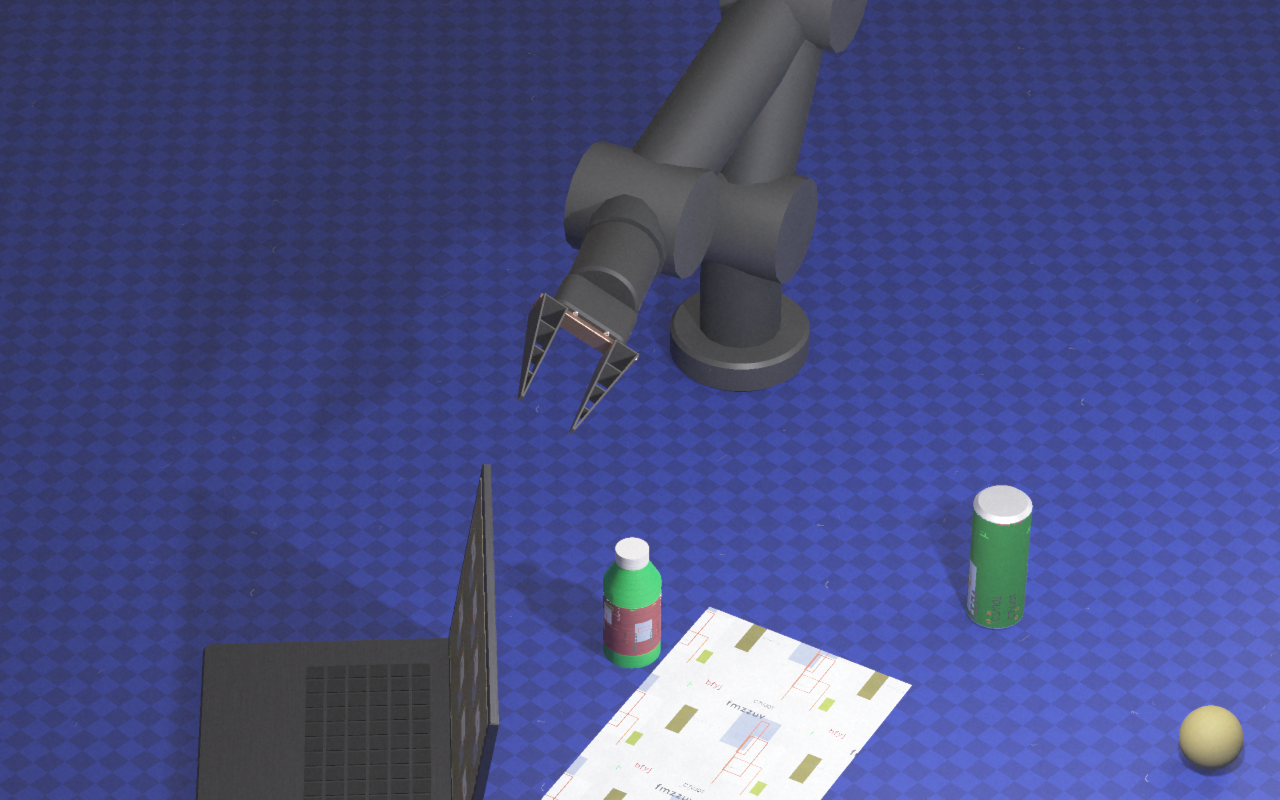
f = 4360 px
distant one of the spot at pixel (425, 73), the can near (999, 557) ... The spot at pixel (425, 73)
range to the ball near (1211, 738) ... 381 cm
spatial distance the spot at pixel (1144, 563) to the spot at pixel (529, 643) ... 58 cm
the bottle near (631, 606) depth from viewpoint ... 391 cm
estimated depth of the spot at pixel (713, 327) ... 426 cm
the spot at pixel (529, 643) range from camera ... 398 cm
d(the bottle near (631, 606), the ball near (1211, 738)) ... 53 cm
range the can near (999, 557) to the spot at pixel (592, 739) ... 40 cm
